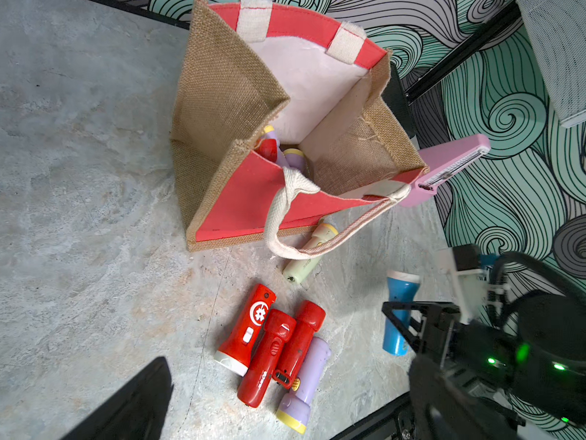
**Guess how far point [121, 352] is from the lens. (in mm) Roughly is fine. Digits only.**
300

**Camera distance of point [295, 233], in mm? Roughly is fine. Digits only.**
460

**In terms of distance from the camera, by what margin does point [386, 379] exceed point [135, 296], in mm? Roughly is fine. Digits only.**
155

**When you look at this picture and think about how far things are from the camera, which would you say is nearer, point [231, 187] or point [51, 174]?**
point [231, 187]

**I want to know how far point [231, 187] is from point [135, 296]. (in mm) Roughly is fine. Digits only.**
214

